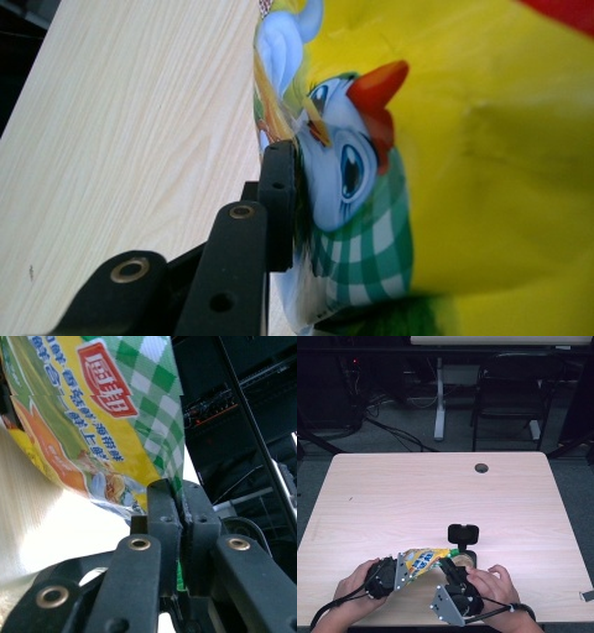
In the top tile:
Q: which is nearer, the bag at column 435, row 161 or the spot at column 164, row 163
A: the bag at column 435, row 161
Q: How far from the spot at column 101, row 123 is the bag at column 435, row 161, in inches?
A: 11.9 inches
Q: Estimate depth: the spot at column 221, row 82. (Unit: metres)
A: 0.205 metres
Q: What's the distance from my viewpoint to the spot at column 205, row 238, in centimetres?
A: 18.4 centimetres
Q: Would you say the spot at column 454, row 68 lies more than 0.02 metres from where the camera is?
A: yes
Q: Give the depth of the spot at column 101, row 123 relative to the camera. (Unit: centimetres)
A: 27.3 centimetres
